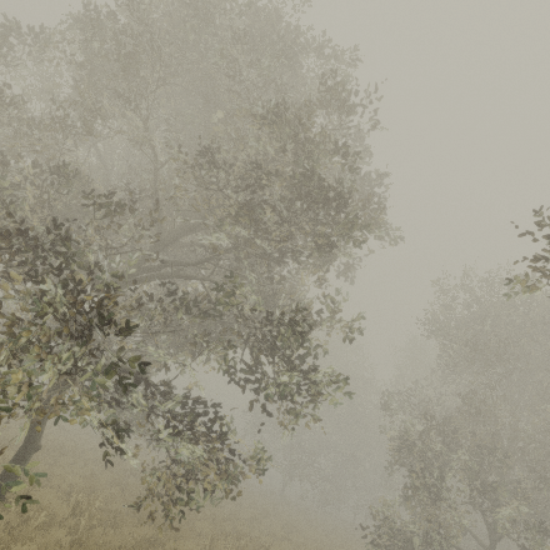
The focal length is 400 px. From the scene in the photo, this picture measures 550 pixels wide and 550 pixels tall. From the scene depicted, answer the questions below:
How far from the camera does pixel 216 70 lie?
37.1ft

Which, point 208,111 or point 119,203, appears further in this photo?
point 208,111

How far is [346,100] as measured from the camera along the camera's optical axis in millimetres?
9598

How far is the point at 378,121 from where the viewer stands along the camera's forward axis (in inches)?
375

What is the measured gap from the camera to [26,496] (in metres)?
5.76

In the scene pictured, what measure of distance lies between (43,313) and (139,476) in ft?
55.0

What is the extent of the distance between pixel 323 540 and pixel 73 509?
1484 centimetres

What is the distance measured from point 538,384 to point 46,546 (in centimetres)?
1739

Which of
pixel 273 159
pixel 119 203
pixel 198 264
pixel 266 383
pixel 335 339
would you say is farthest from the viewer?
pixel 335 339

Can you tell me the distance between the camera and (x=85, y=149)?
61.8ft

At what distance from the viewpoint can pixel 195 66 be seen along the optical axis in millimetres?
12606

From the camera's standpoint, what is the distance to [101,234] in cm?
948

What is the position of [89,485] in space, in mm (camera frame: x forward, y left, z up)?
(13593, 5590, -6395)

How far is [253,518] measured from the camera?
19327 mm

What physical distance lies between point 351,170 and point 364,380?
31.9m

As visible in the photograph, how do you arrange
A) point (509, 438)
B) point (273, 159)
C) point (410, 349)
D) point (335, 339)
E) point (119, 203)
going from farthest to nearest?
point (335, 339)
point (410, 349)
point (509, 438)
point (273, 159)
point (119, 203)

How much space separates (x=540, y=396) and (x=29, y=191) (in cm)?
2053

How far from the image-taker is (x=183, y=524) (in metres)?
14.6

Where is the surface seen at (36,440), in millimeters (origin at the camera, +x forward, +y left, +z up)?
(10509, 5527, -3840)

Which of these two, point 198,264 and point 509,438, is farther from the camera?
point 509,438

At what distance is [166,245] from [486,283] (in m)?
15.4

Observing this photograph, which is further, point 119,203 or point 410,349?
point 410,349
